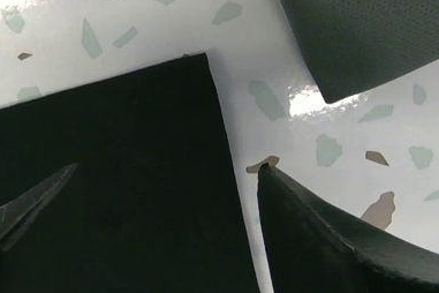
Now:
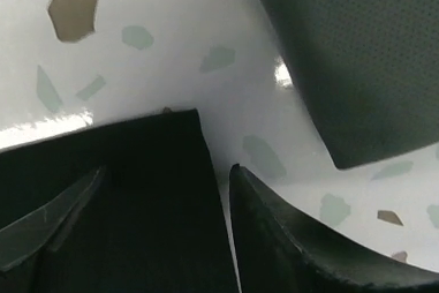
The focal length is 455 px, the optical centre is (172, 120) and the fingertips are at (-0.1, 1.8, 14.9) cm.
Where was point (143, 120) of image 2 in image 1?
[166, 64]
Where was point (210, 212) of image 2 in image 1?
[219, 150]
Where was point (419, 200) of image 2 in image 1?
[402, 141]
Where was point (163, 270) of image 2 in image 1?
[179, 203]
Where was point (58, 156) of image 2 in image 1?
[95, 96]
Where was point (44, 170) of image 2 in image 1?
[83, 109]
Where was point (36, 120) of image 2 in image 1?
[80, 64]
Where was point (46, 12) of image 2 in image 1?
out of view
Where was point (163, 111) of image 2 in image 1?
[182, 56]
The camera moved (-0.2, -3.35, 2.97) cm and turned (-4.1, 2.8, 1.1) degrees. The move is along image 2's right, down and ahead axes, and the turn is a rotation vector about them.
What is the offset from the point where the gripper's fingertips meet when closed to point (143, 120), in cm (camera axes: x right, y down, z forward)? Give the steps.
Match in image 1: (166, 64)
Lens distortion: small
With the camera's turn undone = (166, 64) rotated by (4.1, -2.8, -1.1) degrees = (142, 31)
Parallax in y = 31 - 120 = -89 px
Pixels from centre = 31 - 120 = -89 px
Depth = (focal length · move down - pixels from centre · move ahead) / parallax = (455 · (-3.35) - (-89) · 2.97) / (-89) = (-1524.25 - (-264.33)) / (-89) = -1259.92 / (-89) = 14.2 cm
Right of the camera = (x - centre x) · depth / focal length = (143 - 172) · 14.2 / 455 = -0.9 cm
Down from the camera = (y - centre y) · depth / focal length = (120 - 120) · 14.2 / 455 = 0.0 cm
Offset = (right, down, depth) - fingertips = (-0.9, 0.0, 14.2) - (-0.1, 1.8, 14.9) = (-0.8, -1.8, -0.7) cm
If I closed now, would that point be between the fingertips? maybe
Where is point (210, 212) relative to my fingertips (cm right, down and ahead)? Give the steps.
Match in image 1: (219, 150)
Lens distortion: small
With the camera's turn undone = (219, 150) rotated by (4.1, -2.8, -1.1) degrees = (197, 117)
Parallax in y = 117 - 212 = -95 px
Pixels from centre = 117 - 120 = -3 px
Depth = (focal length · move down - pixels from centre · move ahead) / parallax = (455 · (-3.35) - (-3) · 2.97) / (-95) = (-1524.25 - (-8.91)) / (-95) = -1515.34 / (-95) = 16.0 cm
Right of the camera = (x - centre x) · depth / focal length = (210 - 172) · 16.0 / 455 = 1.3 cm
Down from the camera = (y - centre y) · depth / focal length = (212 - 120) · 16.0 / 455 = 3.2 cm
Offset = (right, down, depth) - fingertips = (1.3, 3.2, 16.0) - (-0.1, 1.8, 14.9) = (1.4, 1.4, 1.1) cm
If I closed now, would that point be between the fingertips? maybe
